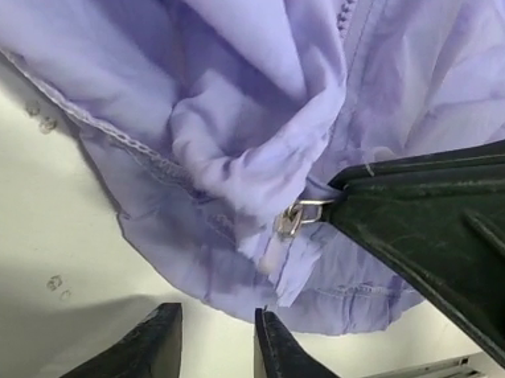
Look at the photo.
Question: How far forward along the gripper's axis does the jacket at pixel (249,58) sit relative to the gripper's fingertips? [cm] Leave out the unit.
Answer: 2.8

